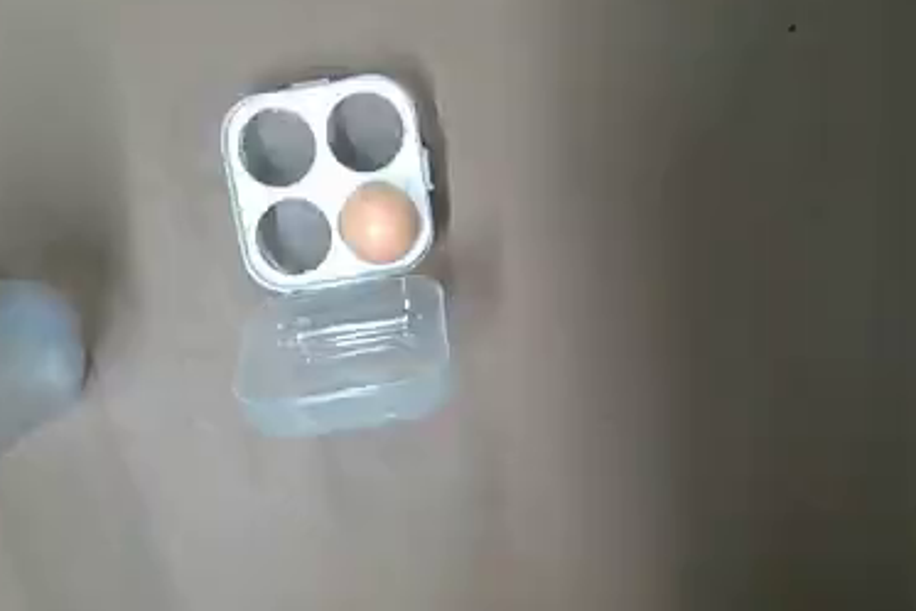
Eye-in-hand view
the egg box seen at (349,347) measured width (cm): 10.1
